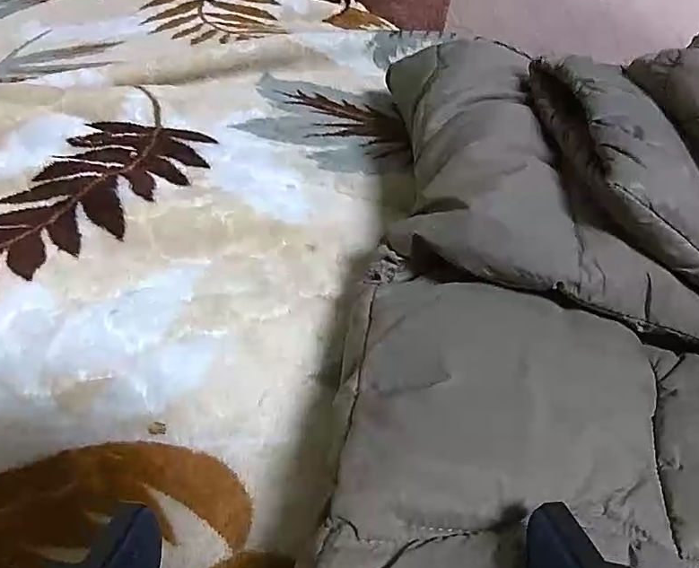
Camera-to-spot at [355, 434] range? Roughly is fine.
It's 12 cm away.
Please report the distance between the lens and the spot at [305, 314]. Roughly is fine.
Somewhere near 19 cm.
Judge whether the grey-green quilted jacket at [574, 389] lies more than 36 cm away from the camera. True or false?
false
